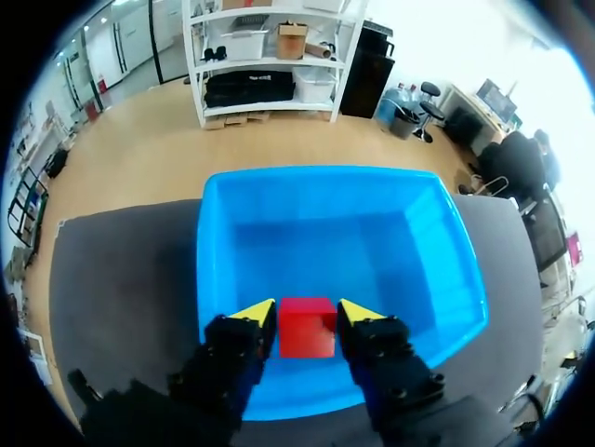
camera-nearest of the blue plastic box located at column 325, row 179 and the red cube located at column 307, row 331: The red cube.
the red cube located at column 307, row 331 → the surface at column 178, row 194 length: 121.8 centimeters.
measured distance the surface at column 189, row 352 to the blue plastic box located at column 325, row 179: 20.1 centimeters.
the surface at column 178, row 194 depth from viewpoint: 99.5 centimeters.
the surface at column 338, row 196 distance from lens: 17.3 centimeters.
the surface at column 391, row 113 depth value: 147.3 centimeters.
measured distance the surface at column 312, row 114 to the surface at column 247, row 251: 168.4 centimeters.
